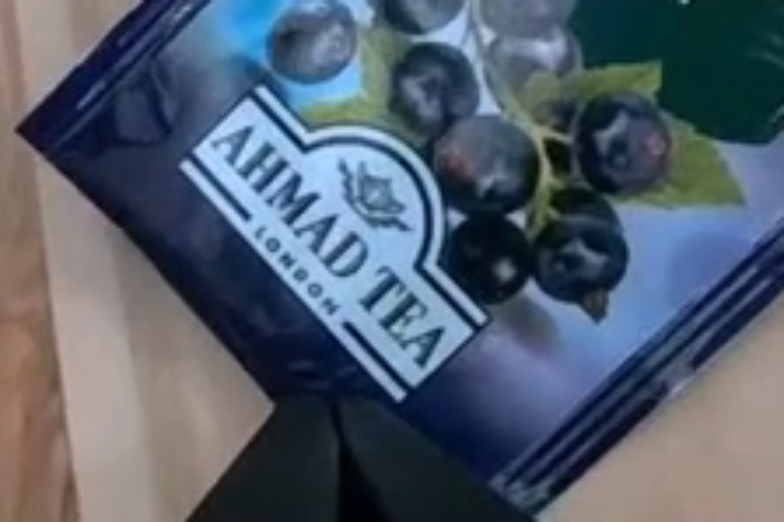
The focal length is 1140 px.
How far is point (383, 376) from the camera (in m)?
0.108
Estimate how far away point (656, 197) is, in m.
0.106
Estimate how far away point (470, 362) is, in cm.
10.7
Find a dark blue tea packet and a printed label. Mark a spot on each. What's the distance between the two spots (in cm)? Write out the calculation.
Dark blue tea packet: pixel (579, 33), depth ≈ 11.3 cm
Printed label: pixel (330, 197), depth ≈ 11.5 cm
Offset in the image plane ≈ 2.9 cm
Depth offset = 11.5 - 11.3 = 0.2 cm
Distance = √(offset in the image plane² + depth offset²) = √(2.9² + 0.2²) = 2.9 cm
